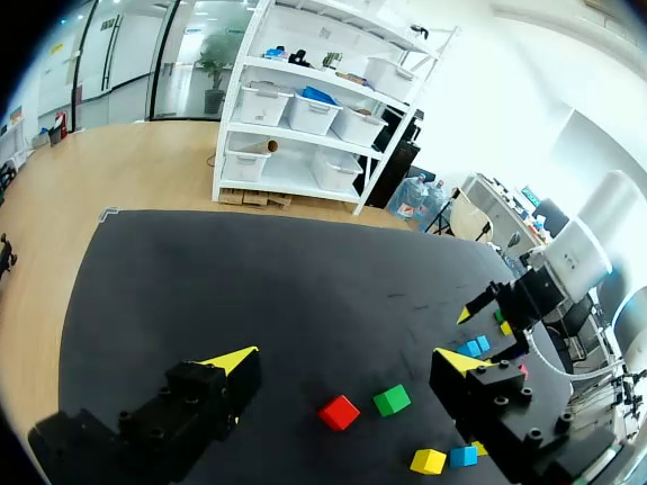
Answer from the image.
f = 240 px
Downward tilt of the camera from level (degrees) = 40
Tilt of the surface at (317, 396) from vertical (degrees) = 90
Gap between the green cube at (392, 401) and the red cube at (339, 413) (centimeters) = 3.7
